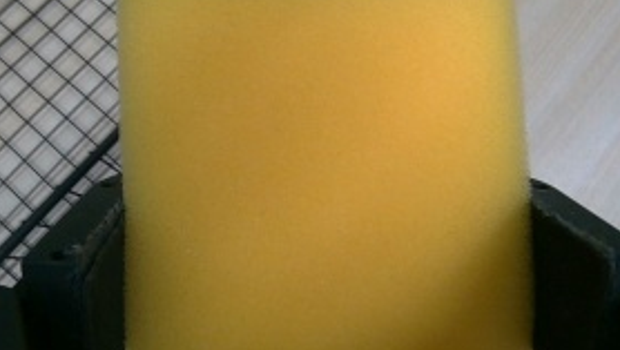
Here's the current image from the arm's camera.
sensor-to-sponge near (320, 201) distance (cm): 7.2
the surface at (146, 108) distance from lens (cm): 7.0
viewer distance to the surface at (587, 299) (cm): 6.9
depth to the surface at (351, 192) (cm): 7.2
depth to the surface at (208, 14) (cm): 7.0
nearest to cam (the surface at (70, 76)|the surface at (255, 114)): surface at (255, 114)
